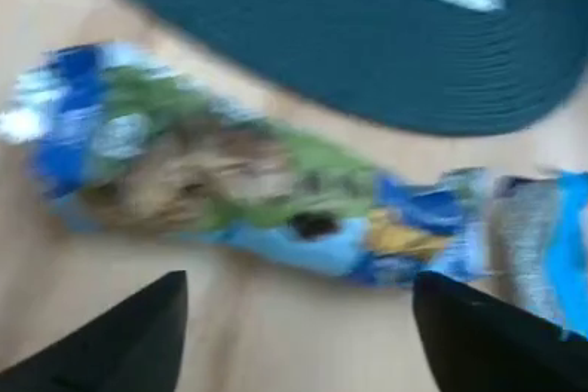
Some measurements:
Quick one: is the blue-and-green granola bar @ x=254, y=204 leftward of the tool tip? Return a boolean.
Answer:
true
